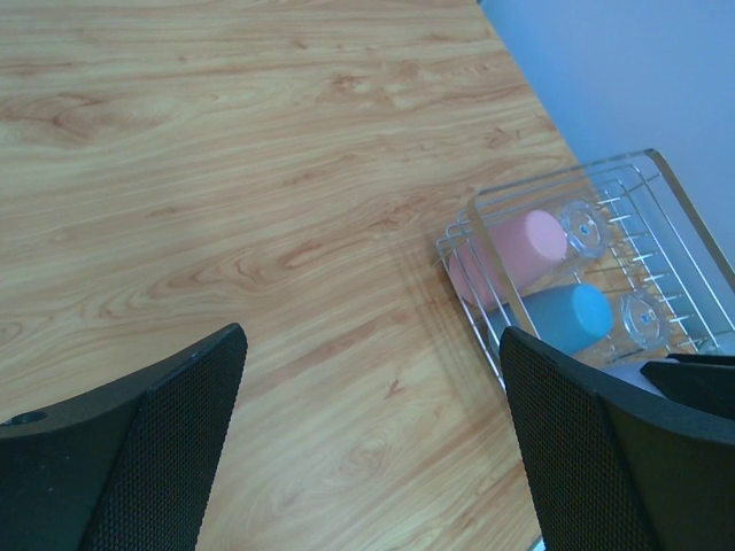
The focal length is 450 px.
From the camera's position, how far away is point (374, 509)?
387 millimetres

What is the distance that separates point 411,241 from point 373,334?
12.6 centimetres

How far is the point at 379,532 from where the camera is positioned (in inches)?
15.04

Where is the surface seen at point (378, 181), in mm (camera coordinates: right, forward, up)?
(4, 525, 113)

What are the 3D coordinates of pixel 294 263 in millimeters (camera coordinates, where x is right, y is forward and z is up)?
(-79, 439, 15)

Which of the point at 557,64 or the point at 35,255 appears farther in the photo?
the point at 557,64

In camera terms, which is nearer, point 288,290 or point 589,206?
point 288,290

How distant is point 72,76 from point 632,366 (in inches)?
22.30

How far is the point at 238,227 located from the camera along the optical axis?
1.396 ft

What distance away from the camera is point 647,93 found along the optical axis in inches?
26.46

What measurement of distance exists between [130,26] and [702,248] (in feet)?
2.64

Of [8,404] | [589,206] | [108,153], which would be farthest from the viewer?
[589,206]

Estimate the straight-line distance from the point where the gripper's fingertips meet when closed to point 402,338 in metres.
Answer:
0.32

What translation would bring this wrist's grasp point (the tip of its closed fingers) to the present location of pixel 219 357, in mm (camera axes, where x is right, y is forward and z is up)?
(-43, -22, -2)

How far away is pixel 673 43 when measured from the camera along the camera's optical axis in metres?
0.63

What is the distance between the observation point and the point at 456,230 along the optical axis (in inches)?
21.68

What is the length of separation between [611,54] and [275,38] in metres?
0.52

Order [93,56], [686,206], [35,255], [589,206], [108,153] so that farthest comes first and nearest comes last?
[686,206] → [589,206] → [93,56] → [108,153] → [35,255]

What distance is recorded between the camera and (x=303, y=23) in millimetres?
566

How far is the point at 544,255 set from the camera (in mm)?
404

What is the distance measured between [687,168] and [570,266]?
0.35 meters

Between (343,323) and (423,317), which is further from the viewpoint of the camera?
(423,317)

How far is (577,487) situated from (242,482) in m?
0.32

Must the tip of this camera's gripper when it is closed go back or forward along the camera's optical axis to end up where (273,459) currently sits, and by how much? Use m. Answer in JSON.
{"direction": "forward", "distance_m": 0.216}

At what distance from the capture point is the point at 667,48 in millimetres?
634

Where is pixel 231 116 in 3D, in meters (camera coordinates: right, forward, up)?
(-0.151, 0.467, 0.170)

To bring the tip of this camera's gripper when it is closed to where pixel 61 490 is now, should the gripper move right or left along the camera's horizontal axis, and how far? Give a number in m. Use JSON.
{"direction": "left", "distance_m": 0.044}
